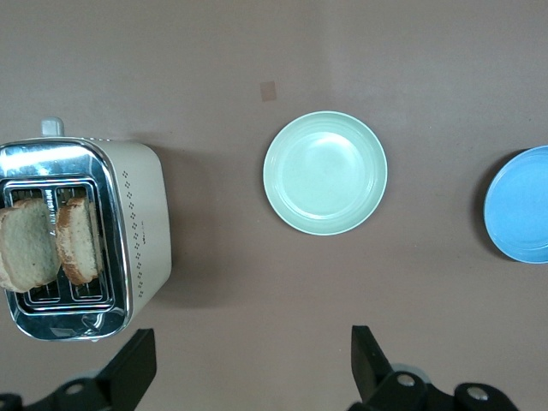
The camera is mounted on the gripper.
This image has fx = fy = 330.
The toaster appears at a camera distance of thirty-seven centimetres.
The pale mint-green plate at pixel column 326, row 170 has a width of twenty centimetres.
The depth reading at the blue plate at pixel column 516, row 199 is fifty-five centimetres.
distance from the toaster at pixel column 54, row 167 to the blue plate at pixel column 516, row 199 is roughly sixty-eight centimetres
